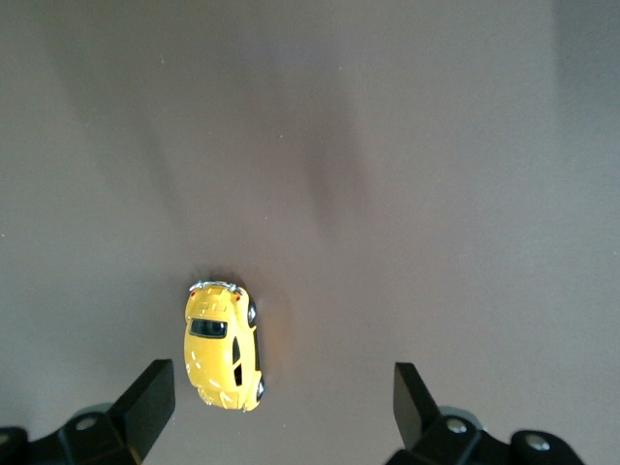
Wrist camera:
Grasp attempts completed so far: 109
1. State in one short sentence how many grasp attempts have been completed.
109 grasp attempts have been completed so far.
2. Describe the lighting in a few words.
Dim and soft, with faint shadows
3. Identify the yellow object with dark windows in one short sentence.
It is a toy car with a rounded, beetle-like shape.
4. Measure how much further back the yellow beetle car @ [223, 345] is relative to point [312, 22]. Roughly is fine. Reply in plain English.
The yellow beetle car @ [223, 345] is farther by 53 mm.
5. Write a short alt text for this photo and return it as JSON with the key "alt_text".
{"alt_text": "A small yellow toy car on a plain grey surface, between two black gripper fingers"}
